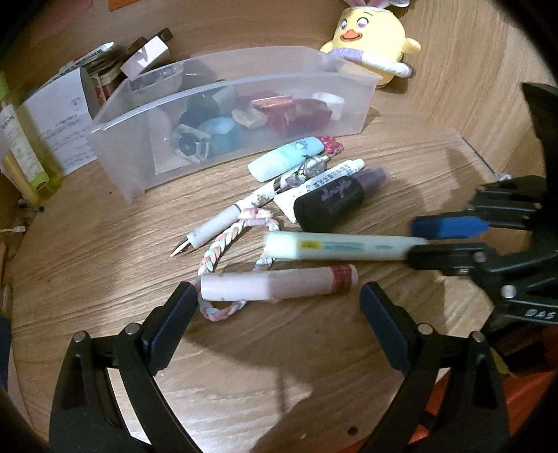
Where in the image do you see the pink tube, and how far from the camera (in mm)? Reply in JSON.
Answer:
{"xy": [279, 283], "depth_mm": 105}

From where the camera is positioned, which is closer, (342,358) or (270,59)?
(342,358)

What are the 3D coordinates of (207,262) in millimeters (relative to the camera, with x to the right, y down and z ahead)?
(-43, 22, 124)

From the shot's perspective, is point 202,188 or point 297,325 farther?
point 202,188

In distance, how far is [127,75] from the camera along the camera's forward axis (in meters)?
0.191

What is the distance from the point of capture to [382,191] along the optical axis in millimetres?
167

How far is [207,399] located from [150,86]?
324 mm

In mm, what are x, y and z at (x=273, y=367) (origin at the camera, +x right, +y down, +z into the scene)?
(-3, 74, 95)

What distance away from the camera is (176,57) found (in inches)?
10.12

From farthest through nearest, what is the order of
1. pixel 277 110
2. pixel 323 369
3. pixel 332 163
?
pixel 332 163
pixel 277 110
pixel 323 369

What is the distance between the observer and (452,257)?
3.56 inches

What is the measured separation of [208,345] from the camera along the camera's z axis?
0.330ft

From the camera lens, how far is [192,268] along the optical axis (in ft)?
0.415

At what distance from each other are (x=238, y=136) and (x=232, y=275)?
116mm

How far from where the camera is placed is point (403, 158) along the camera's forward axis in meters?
0.198

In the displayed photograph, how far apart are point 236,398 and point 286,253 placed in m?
0.086

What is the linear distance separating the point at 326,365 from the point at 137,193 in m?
0.193

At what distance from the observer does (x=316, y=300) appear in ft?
0.383
